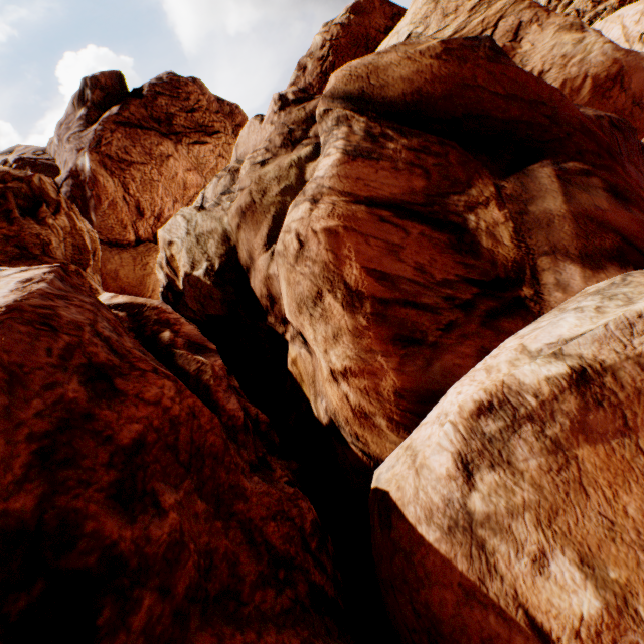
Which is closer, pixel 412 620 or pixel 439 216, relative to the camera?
pixel 412 620

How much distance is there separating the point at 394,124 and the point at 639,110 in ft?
101

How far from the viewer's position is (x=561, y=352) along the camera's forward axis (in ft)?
9.78

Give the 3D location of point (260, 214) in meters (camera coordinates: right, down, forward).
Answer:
(-1.72, -2.97, 8.93)

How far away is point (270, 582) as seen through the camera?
3523 mm

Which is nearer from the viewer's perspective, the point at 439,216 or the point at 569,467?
the point at 569,467

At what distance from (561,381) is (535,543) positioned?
1.39 meters

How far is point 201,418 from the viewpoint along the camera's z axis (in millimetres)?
3859

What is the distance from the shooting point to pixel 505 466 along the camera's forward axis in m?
2.93

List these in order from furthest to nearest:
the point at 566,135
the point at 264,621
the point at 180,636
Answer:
the point at 566,135
the point at 264,621
the point at 180,636

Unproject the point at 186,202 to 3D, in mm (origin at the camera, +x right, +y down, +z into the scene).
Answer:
(-11999, -10571, 28547)

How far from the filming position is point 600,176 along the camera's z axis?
6734 millimetres

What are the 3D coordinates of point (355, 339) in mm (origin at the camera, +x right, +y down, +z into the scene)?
(559, 292, 5344)

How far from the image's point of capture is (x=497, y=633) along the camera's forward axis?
275 cm

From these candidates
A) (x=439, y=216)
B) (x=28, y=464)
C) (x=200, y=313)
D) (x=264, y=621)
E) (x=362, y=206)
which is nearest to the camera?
(x=28, y=464)

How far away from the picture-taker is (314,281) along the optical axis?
5.75 metres

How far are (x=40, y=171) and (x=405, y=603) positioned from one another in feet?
119

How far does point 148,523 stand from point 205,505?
105cm

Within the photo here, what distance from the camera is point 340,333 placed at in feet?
17.9

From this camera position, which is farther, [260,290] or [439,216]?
[260,290]

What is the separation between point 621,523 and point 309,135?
11.1m

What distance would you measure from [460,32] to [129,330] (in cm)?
3977

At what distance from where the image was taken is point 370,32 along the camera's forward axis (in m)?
49.3
